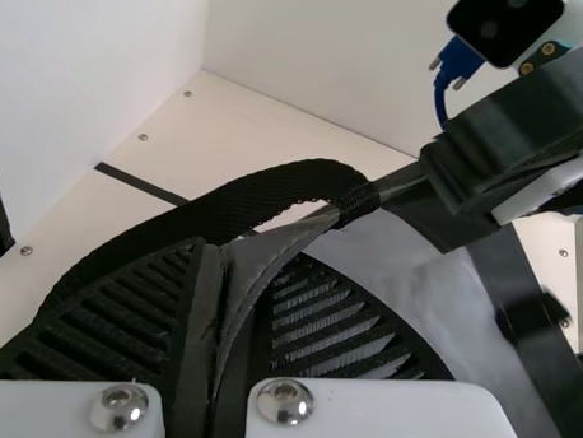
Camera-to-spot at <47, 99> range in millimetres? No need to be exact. ~550 mm
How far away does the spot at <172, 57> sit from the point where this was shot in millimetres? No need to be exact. ~791 mm
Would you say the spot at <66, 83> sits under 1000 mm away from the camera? yep
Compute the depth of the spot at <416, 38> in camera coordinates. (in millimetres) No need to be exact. ~730 mm
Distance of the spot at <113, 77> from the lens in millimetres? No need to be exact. ~658 mm
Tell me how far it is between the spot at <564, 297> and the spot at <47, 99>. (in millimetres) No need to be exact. ~746 mm
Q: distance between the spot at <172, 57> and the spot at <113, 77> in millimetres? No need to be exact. ~157 mm
